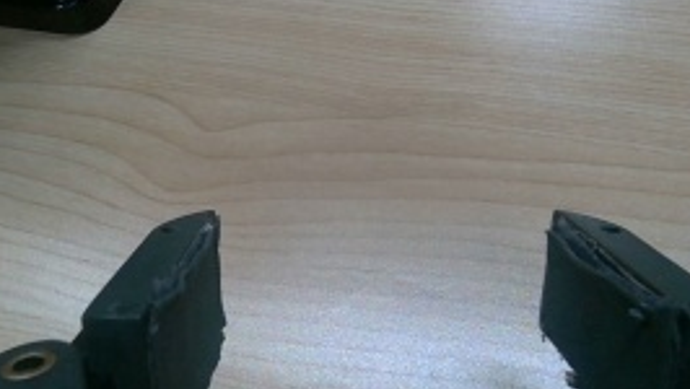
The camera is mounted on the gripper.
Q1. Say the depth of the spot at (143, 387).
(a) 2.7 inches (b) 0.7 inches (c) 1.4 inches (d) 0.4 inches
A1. a

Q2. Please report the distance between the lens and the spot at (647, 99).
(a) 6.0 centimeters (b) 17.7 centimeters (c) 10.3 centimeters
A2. b

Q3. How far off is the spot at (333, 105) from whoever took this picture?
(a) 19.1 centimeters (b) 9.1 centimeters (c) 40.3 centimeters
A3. a

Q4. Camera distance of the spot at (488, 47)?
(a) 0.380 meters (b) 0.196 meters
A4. b

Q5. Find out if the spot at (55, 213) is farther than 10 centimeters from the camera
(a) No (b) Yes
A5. b

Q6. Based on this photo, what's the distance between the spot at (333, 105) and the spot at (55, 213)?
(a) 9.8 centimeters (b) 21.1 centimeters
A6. a

